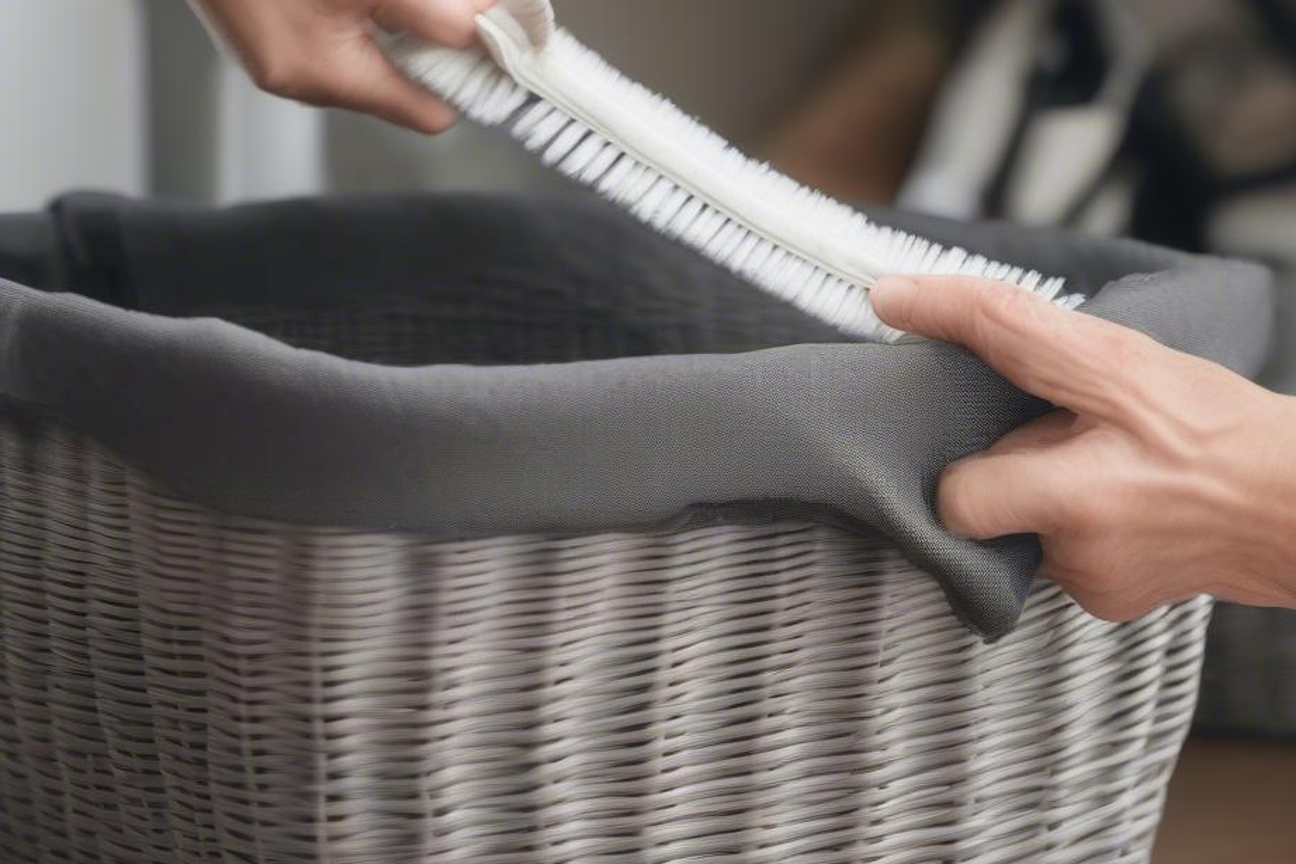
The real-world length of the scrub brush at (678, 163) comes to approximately nine inches.
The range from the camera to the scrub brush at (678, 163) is thirty-eight inches.
